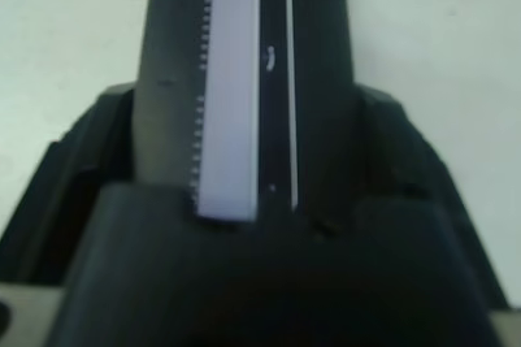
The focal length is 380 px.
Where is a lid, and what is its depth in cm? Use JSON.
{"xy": [248, 61], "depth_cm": 10.0}
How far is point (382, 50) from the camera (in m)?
0.161
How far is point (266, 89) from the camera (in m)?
0.097
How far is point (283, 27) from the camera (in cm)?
10.5
